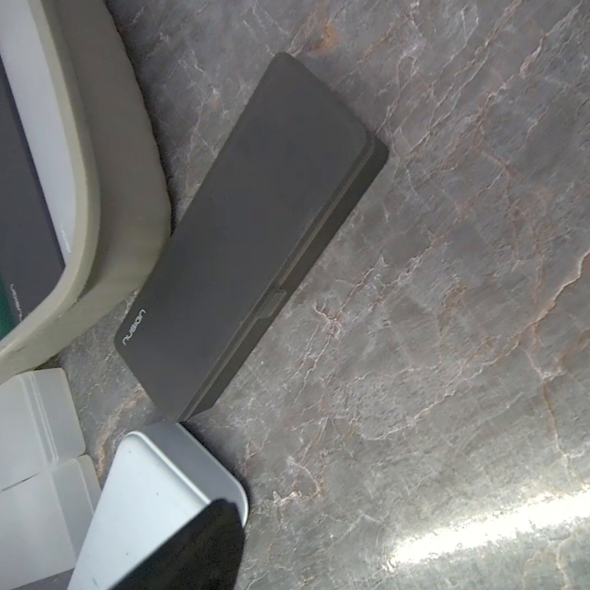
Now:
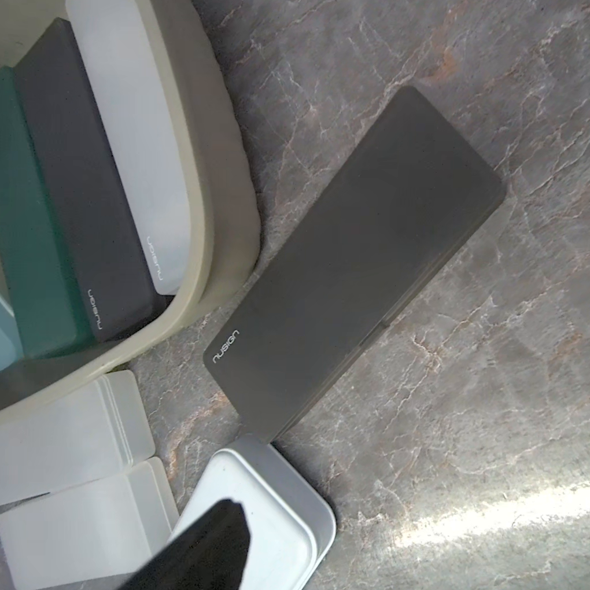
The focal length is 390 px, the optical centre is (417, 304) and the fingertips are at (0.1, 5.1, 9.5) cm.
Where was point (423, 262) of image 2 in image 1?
[305, 221]
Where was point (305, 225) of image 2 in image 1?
[199, 198]
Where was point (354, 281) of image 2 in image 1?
[244, 248]
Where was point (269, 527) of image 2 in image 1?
[174, 507]
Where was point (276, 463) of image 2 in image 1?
[186, 443]
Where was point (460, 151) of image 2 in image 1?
[331, 109]
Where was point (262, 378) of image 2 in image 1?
[170, 357]
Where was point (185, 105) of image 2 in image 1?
[73, 84]
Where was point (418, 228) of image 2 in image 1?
[298, 188]
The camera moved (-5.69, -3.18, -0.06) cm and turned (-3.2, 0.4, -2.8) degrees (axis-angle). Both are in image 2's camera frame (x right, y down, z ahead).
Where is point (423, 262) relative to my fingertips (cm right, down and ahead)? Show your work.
Match in image 1: (305, 221)
Lens distortion: small
Without the rotation = (305, 221) rotated by (3.2, -0.4, 2.8) degrees = (305, 192)
Disparity in x = 305 - 423 = -118 px
Pixels from centre = 305 - 417 = -112 px
Depth = (focal length * move right - pixels from centre * move ahead) / disparity = (390 * (-5.69) - (-112) * (-0.06)) / (-118) = (-2219.1 - 6.72) / (-118) = -2225.82 / (-118) = 18.9 cm
Right of the camera = (x - centre x) * depth / focal length = (423 - 417) * 18.9 / 390 = 0.3 cm
Down from the camera = (y - centre y) * depth / focal length = (262 - 304) * 18.9 / 390 = -2.0 cm
From the fingertips = (right, down, depth) - fingertips = (0.3, -2.0, 18.9) - (0.1, 5.1, 9.5) = (0.2, -7.1, 9.4) cm
Is that point where the fingertips would close? no
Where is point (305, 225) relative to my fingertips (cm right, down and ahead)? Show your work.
Match in image 1: (199, 198)
Lens distortion: small
Without the rotation = (199, 198) rotated by (3.2, -0.4, 2.8) degrees = (198, 163)
Disparity in x = 198 - 305 = -107 px
Pixels from centre = 198 - 417 = -219 px
Depth = (focal length * move right - pixels from centre * move ahead) / disparity = (390 * (-5.69) - (-219) * (-0.06)) / (-107) = (-2219.1 - 13.14) / (-107) = -2232.24 / (-107) = 20.9 cm
Right of the camera ~ -6.0 cm
Down from the camera ~ -3.9 cm
From the fingertips = (right, down, depth) - fingertips = (-6.0, -3.9, 20.9) - (0.1, 5.1, 9.5) = (-6.1, -9.0, 11.4) cm
Is that point where the fingertips would close? no
